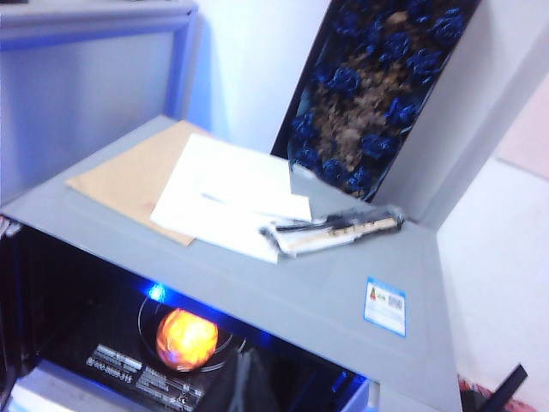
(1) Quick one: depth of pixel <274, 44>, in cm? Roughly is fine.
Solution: I'd say 81 centimeters.
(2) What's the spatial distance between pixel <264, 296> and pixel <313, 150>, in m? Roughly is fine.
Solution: Estimated: 0.39 meters.
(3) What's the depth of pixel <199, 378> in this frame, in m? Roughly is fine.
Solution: Somewhere near 0.52 meters.
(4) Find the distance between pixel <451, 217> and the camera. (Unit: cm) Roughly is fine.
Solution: It's 62 centimeters away.
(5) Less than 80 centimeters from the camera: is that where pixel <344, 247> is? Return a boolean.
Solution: true
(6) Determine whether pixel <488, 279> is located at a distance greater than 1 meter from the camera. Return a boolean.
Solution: false
